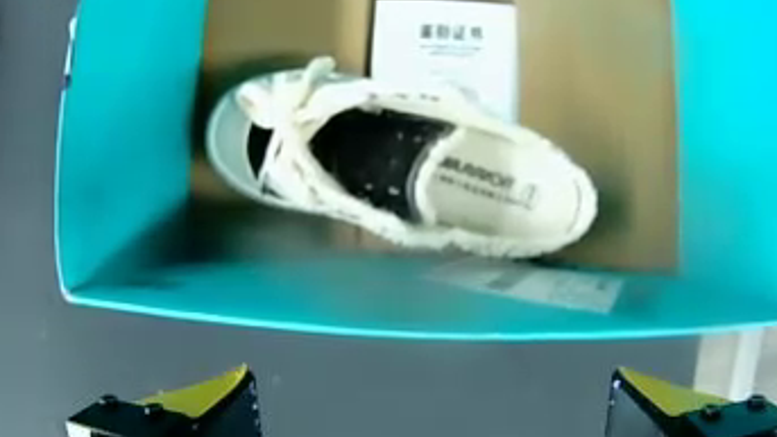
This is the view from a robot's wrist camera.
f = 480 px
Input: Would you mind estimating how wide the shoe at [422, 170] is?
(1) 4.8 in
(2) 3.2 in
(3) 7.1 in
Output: 2
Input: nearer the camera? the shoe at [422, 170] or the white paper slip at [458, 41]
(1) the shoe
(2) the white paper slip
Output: 1
